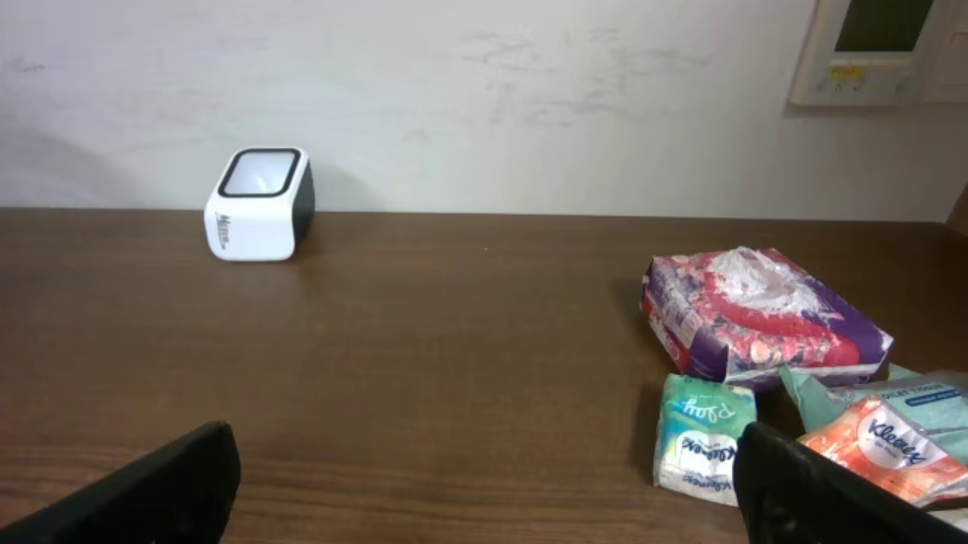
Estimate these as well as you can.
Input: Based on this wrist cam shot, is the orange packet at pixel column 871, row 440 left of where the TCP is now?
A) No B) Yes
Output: A
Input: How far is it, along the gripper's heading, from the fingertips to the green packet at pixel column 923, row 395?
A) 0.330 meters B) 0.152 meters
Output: B
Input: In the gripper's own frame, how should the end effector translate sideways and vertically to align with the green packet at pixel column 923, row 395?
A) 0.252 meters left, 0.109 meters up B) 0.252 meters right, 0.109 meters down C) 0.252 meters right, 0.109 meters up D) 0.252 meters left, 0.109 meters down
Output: B
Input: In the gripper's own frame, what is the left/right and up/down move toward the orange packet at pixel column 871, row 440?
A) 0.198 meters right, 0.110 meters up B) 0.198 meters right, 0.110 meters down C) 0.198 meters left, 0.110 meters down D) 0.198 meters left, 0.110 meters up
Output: B
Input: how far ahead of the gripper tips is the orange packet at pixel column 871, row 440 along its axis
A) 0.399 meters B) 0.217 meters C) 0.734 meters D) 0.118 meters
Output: D
